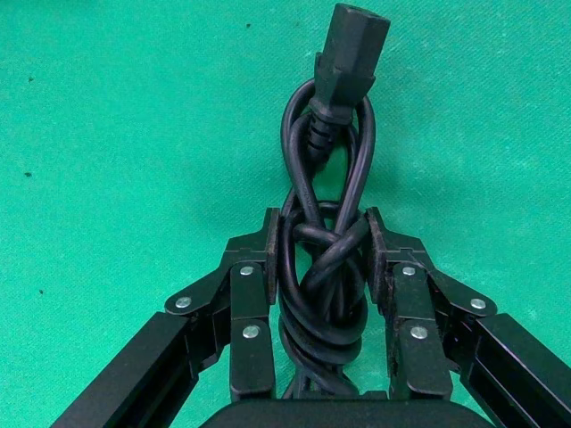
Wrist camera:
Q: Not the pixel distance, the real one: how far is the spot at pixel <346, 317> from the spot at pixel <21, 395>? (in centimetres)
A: ~17.7 centimetres
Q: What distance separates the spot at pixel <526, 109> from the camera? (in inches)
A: ~6.4 inches
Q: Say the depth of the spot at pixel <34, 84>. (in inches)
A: ~7.2 inches
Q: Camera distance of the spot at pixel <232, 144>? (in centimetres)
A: ~17.7 centimetres
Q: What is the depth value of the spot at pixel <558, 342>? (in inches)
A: ~6.8 inches
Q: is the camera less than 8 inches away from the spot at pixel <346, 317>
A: yep
